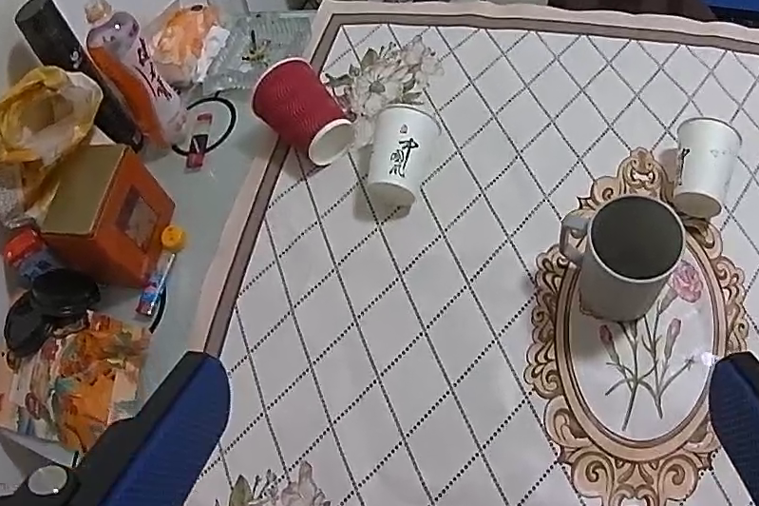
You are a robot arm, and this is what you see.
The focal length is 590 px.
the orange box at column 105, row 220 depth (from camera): 19.9 inches.
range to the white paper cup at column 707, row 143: 22.0 inches.
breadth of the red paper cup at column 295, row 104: 2.9 inches.
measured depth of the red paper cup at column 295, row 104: 24.2 inches.
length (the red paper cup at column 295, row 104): 5.1 inches.
